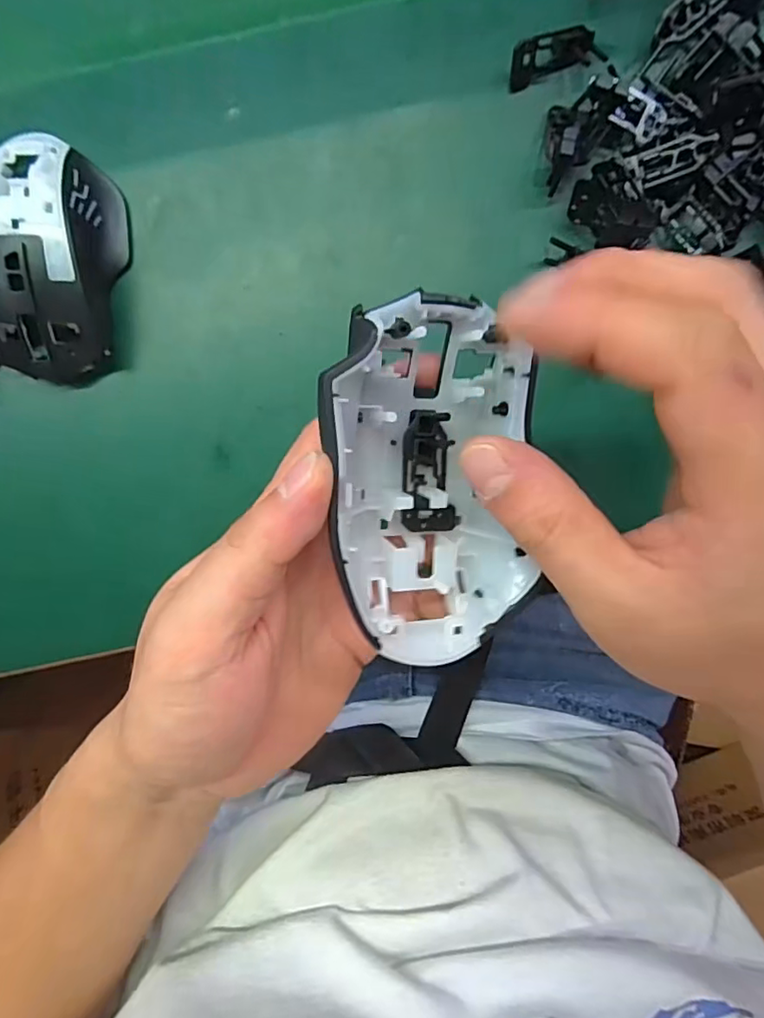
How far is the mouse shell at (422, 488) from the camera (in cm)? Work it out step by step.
Endpoints: (422, 290), (432, 668)
True size ≈ 12.6 cm
Size in the image = sqrt((432 - 422)^2 + (668 - 290)^2) = 378 px
Focal length ≈ 560 px
Distance = focal length * true size / size in the image = 560 * 12.6 / 378 = 18.7 cm
